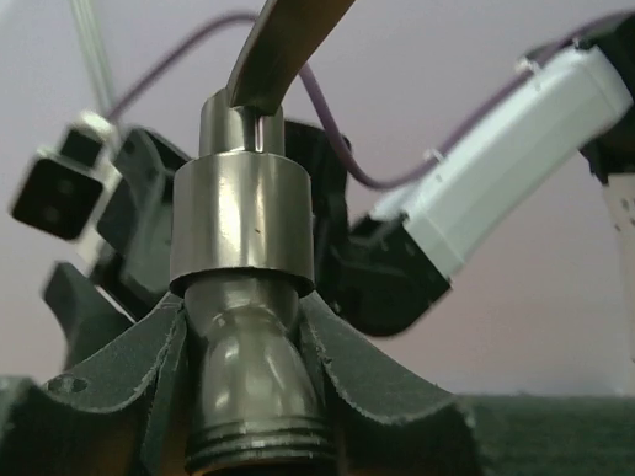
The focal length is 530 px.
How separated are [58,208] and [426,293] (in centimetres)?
22.1

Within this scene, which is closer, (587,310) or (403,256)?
(403,256)

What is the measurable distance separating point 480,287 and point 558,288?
0.097m

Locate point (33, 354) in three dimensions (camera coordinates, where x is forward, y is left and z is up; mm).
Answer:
(745, 421, -174)

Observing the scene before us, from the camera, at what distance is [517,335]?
31.22 inches

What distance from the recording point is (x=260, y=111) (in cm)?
11.4

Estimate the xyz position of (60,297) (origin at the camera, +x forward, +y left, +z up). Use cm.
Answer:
(23.6, 12.0, -2.8)

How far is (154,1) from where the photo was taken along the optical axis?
34.24 inches

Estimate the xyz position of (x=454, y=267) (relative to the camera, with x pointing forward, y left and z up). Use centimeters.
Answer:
(34.4, -8.3, -1.8)

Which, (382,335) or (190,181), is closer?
(190,181)

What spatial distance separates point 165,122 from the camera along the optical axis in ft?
2.995

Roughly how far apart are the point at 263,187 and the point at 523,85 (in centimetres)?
32.5

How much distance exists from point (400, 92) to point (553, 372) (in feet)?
1.461

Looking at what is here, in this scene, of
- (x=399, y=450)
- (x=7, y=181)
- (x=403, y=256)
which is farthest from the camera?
(x=7, y=181)

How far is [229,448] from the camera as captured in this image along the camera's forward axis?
0.270 ft

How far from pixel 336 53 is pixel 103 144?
1.862ft

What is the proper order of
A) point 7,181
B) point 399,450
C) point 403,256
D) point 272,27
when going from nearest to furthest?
1. point 399,450
2. point 272,27
3. point 403,256
4. point 7,181

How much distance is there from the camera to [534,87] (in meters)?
0.367

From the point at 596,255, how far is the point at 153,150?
2.182 feet

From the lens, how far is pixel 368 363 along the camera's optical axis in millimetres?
91

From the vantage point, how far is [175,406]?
85mm

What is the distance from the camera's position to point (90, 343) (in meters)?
0.202

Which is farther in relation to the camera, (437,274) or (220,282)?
(437,274)
